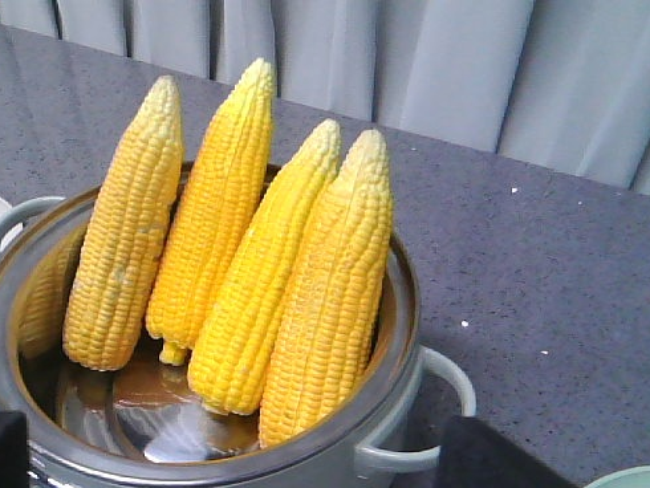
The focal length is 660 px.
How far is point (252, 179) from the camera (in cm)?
39.8
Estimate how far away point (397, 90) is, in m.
0.69
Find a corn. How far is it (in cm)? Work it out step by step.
Pixel: (130, 218)
Endpoints: (90, 367), (167, 76)
Size in the image = sqrt((167 - 90)**2 + (367 - 76)**2) = 301 px
Actual size ~ 18.0 cm
Depth = focal length * actual size / size in the image = 660 * 18.0 / 301 = 39.5 cm
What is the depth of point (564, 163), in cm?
64.1
